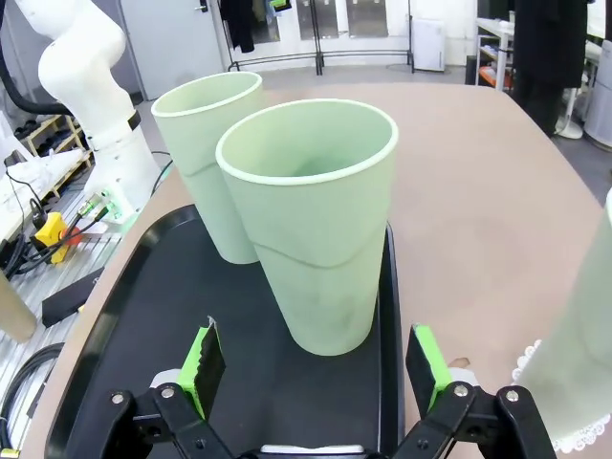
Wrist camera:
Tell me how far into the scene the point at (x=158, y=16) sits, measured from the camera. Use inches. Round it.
The camera is 119in from the point at (x=158, y=16).
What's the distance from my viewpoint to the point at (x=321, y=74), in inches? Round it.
Roughly 135in.
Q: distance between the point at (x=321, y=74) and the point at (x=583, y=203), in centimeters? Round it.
It comes to 356cm.
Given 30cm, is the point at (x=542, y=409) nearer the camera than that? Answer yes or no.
Yes
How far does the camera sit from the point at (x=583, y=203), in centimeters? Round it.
It's roughly 33cm from the lens.
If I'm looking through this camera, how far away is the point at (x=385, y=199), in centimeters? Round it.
Somewhere near 16cm.
